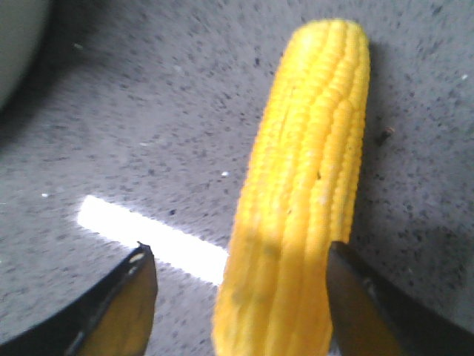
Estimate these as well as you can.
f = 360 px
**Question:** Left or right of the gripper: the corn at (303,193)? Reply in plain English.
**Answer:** From the hand's current position, the corn at (303,193) is to the right.

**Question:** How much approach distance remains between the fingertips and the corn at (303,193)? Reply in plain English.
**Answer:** The forward distance from the fingertips along the tool axis to the corn at (303,193) is 41 mm.

